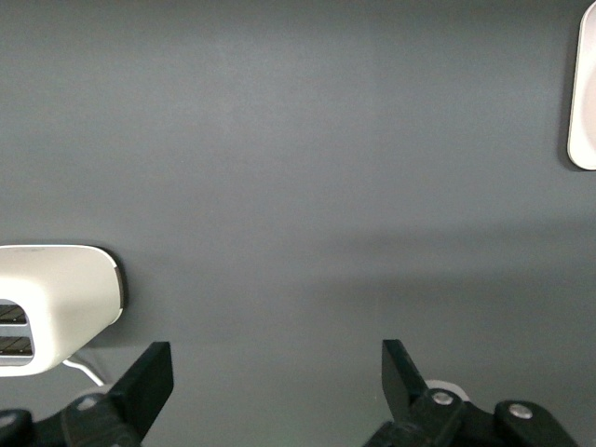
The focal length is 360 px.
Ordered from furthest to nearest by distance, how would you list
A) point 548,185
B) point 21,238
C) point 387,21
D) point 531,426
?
point 21,238, point 548,185, point 387,21, point 531,426

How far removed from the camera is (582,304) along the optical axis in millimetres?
545

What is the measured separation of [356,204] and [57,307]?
0.41 meters

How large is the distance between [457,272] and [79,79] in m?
0.62

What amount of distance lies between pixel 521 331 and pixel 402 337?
7.20 inches

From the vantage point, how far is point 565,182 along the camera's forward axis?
0.51 meters

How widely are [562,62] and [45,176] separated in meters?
0.76

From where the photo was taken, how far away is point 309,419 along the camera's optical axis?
609mm

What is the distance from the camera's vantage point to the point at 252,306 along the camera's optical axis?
0.57 meters

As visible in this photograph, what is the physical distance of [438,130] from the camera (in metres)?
0.50

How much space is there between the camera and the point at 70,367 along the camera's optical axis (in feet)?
2.01

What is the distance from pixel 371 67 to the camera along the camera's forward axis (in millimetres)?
492

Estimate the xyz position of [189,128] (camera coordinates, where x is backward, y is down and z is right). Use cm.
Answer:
(-52.0, -14.2, -16.1)

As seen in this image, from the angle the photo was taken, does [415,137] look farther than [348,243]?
No

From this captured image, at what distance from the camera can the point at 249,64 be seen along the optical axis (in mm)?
498

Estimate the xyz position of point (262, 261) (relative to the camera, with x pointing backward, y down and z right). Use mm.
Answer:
(-556, 52, -60)

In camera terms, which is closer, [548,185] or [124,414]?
[124,414]
